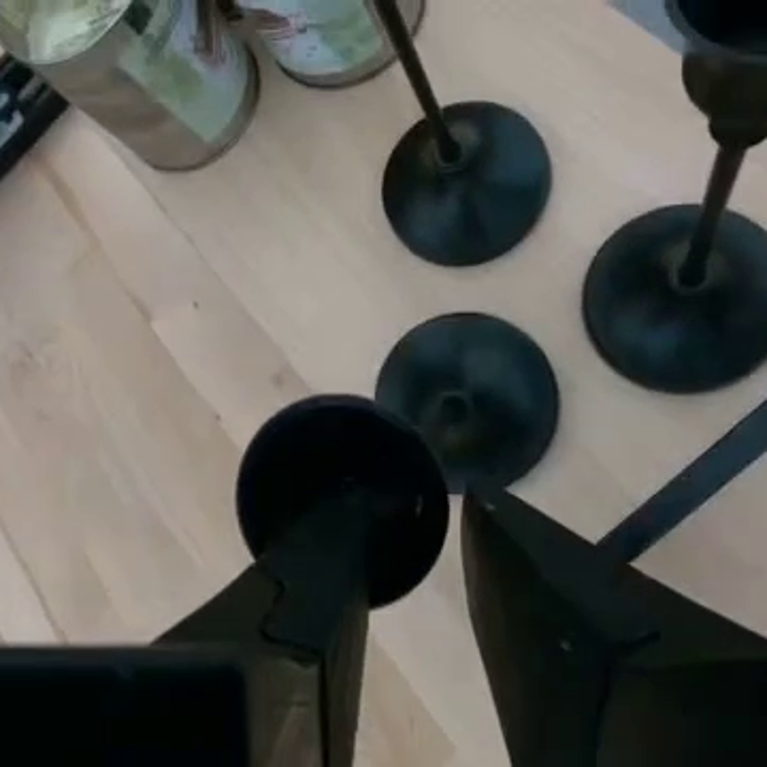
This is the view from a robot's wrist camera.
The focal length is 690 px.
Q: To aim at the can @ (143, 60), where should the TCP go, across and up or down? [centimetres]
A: To aim the arm at the can @ (143, 60), jog it 9.0 cm left and 8.1 cm up.
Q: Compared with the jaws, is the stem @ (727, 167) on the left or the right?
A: From the hand's current position, the stem @ (727, 167) is to the right.
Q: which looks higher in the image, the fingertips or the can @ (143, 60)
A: In the image, the can @ (143, 60) appears higher than the fingertips.
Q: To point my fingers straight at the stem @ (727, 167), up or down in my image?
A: As shown by the wrist cam, the gripper reaches the stem @ (727, 167) in aim by moving up.
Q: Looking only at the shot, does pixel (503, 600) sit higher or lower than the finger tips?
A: In the shot, pixel (503, 600) appears lower than the finger tips.
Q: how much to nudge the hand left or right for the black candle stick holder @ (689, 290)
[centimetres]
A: Measured sideways from the fingers, the position of the black candle stick holder @ (689, 290) is 10.4 cm right.
